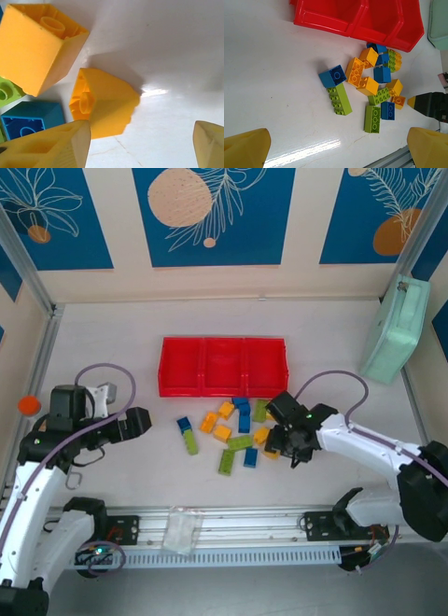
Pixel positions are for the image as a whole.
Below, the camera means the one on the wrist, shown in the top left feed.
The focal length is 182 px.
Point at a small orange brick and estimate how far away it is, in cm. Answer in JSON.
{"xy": [103, 105], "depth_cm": 10.1}
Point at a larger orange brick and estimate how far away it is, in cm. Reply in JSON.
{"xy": [36, 46], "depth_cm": 8.9}
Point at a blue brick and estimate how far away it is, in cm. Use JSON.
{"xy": [29, 122], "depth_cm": 12.2}
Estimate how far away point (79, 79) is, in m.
0.11
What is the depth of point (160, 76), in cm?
11.7
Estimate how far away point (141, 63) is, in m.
0.12
